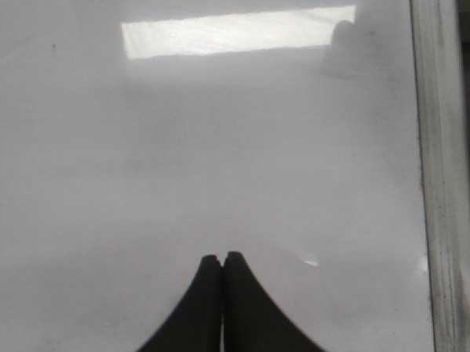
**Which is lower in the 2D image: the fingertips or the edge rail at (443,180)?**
The fingertips

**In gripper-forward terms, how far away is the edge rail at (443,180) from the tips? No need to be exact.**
About 6 centimeters

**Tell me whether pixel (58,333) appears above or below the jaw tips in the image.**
Below

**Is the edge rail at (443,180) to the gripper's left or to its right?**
Right

